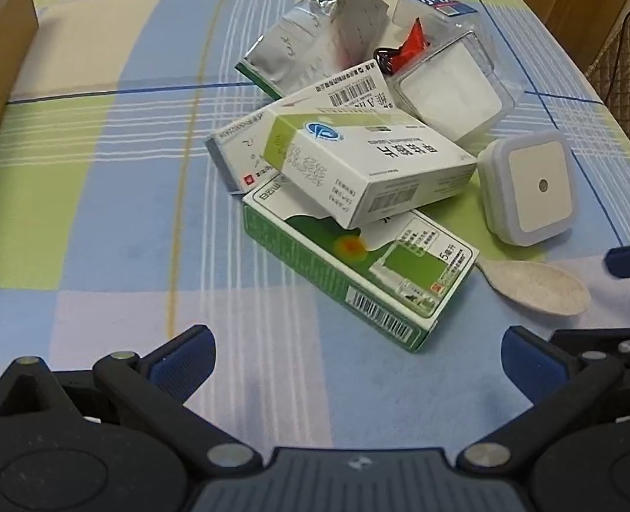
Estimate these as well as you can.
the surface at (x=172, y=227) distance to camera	245 mm
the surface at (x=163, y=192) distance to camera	257 mm
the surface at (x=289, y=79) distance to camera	279 mm
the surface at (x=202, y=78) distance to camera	316 mm
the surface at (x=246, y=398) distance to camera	198 mm
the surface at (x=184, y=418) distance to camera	74 mm
